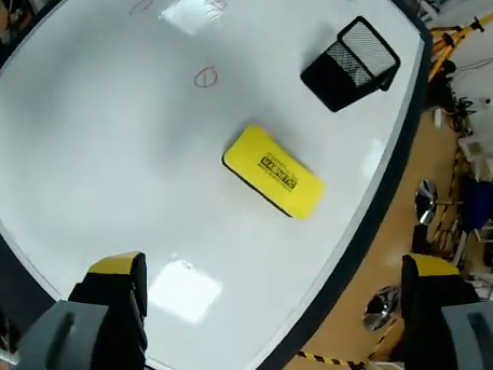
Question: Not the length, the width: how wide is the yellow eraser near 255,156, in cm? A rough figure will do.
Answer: 5 cm.

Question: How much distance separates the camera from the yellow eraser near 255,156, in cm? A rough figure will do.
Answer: 23 cm.

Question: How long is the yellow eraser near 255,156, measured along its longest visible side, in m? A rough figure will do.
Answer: 0.11 m.

